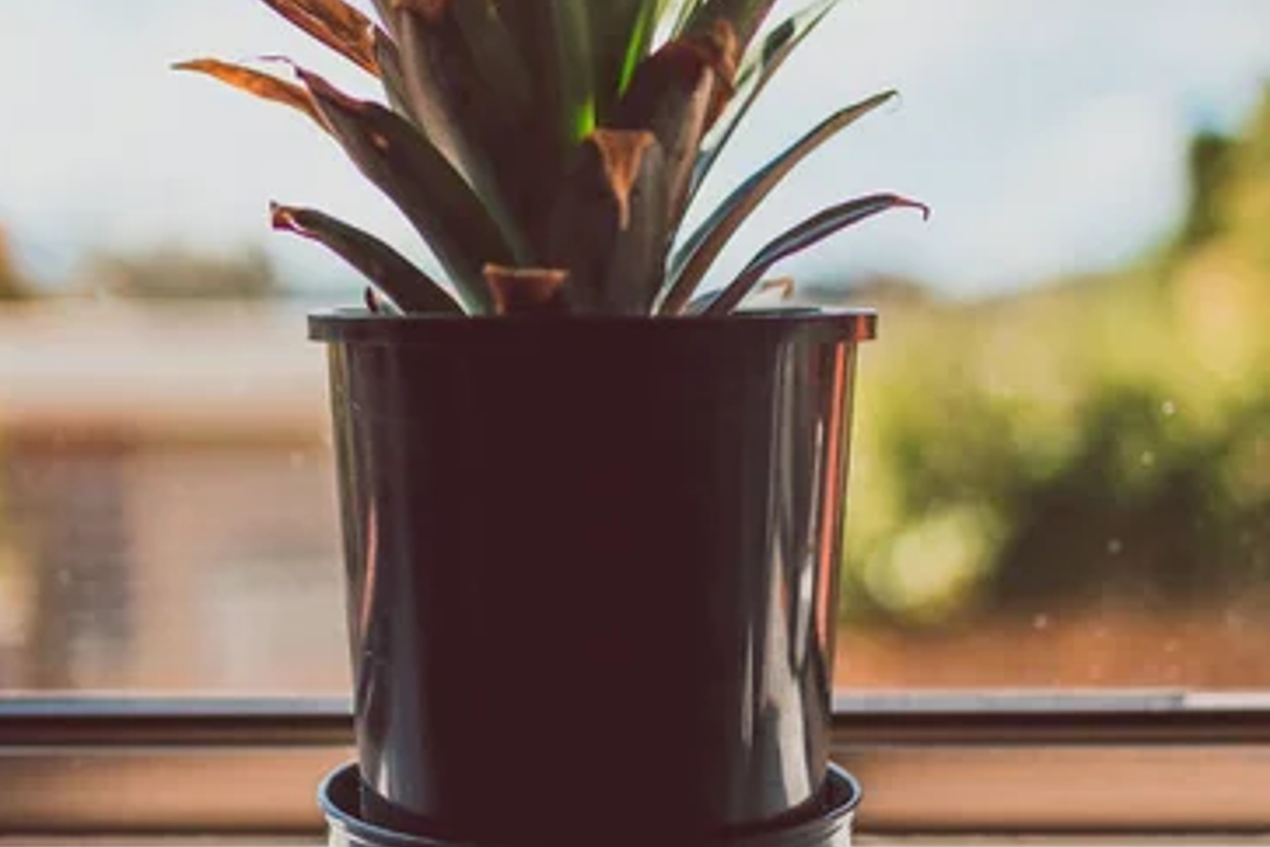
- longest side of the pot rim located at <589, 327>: 13.8 cm
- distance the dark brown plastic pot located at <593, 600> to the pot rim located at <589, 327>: 6.4 cm
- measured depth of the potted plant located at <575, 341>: 59.2 cm
